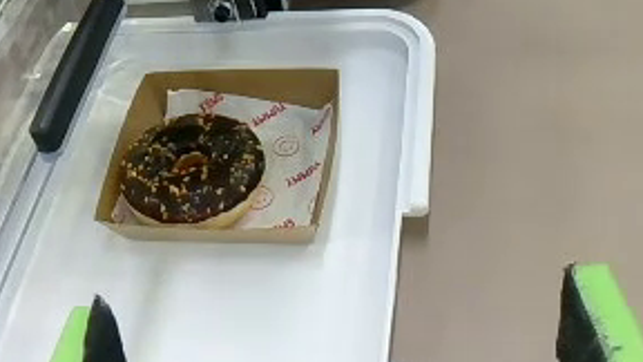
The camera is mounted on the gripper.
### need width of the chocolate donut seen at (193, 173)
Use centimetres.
It's about 9.1 centimetres across.

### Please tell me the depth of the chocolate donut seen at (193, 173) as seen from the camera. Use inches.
Around 19.9 inches.

